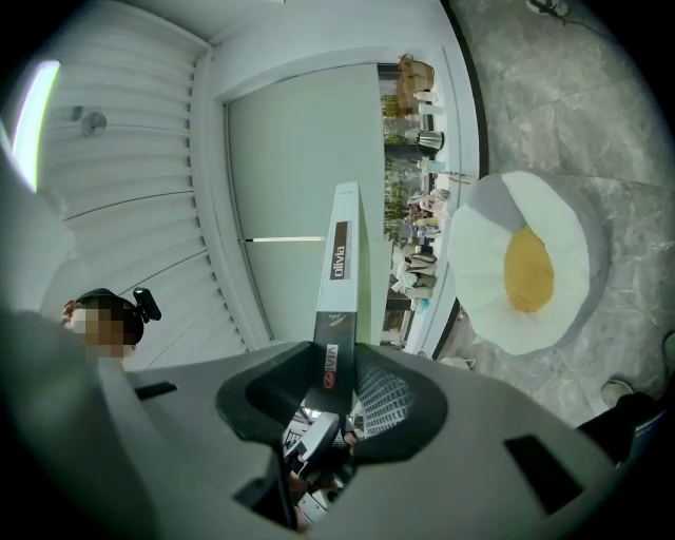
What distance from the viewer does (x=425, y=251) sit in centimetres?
139.7

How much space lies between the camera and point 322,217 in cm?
151.9

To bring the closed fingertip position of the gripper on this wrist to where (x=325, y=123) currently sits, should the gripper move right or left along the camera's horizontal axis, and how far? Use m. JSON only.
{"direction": "left", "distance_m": 0.088}

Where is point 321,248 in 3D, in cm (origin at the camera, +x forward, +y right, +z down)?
(165.7, -15.6, -19.6)

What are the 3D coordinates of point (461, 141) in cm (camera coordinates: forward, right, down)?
(83.0, 95.6, -95.5)

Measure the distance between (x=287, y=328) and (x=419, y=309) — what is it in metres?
1.862

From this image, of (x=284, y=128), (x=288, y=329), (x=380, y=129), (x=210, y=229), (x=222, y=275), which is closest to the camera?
(x=380, y=129)

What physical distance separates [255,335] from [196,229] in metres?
1.756

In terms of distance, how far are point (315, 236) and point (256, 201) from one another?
0.783m

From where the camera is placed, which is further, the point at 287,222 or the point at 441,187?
the point at 287,222

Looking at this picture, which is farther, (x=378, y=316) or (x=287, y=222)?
(x=378, y=316)

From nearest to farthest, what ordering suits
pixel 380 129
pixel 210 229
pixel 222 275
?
pixel 380 129 < pixel 210 229 < pixel 222 275

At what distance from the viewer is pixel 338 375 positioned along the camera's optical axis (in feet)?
0.315

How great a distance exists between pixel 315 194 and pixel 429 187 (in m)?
1.079

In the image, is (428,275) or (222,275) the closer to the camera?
(428,275)

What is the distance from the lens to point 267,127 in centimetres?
122.0

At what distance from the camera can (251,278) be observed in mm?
2032

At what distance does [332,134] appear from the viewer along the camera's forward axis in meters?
1.169

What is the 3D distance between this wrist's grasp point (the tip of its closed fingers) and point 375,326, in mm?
2012

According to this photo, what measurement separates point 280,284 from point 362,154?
1713 mm

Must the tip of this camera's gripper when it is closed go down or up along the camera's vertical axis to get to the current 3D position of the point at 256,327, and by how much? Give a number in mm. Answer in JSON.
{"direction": "down", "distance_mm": 897}

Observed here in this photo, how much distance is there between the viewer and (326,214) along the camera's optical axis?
4.913 feet

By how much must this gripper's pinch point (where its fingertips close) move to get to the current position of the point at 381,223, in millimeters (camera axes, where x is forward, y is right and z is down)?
(1314, 428, -462)

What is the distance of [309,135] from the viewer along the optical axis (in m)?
1.206

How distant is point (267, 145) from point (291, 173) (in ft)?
1.398

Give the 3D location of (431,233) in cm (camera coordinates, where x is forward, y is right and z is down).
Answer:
(120.8, 80.8, -28.1)

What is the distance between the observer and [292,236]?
5.478ft
